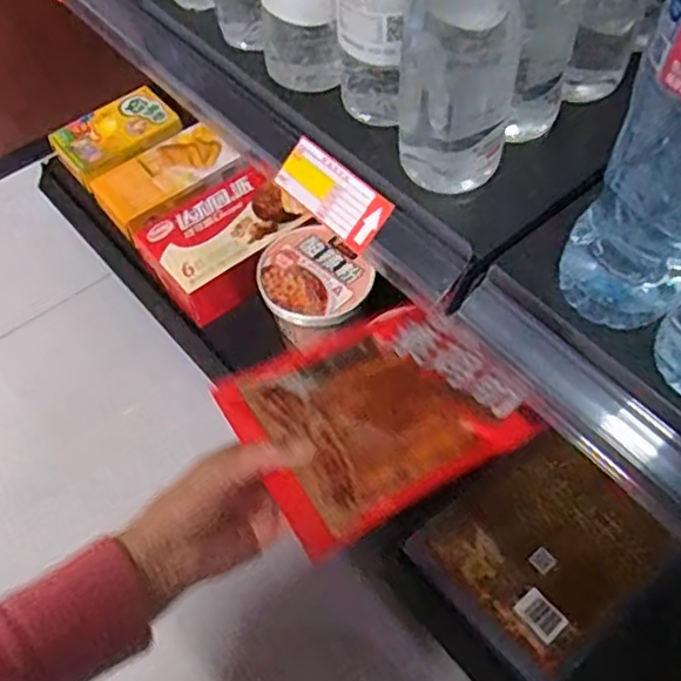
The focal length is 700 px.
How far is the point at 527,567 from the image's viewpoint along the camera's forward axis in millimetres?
612

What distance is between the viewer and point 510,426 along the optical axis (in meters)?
0.468

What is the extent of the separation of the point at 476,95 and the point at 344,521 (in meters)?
0.262

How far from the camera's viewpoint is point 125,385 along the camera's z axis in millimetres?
802

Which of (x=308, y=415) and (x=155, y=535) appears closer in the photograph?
(x=155, y=535)

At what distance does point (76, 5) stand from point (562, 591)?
2.169ft

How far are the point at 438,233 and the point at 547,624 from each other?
14.07 inches

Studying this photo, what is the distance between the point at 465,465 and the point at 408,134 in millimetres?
217

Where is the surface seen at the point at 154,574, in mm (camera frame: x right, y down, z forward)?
(-112, 141, 419)

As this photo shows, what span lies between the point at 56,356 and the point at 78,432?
0.313ft

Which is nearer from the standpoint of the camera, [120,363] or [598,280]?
[598,280]

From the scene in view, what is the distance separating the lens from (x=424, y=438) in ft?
1.524

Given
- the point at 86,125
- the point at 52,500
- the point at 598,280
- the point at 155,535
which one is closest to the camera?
the point at 598,280

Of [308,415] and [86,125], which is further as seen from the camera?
[86,125]

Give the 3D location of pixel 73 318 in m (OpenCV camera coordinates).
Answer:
(-0.320, -0.026, 0.836)

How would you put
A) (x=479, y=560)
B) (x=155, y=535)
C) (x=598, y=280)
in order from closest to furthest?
(x=598, y=280), (x=155, y=535), (x=479, y=560)

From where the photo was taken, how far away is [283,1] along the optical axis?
44.5 centimetres

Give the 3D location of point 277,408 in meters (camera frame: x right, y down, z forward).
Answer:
(-0.045, 0.049, 0.501)

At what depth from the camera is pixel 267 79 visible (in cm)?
51.5

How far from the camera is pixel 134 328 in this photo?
818 millimetres

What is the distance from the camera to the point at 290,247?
2.269 feet

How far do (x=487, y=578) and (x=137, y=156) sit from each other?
616 mm

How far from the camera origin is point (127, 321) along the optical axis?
32.28 inches
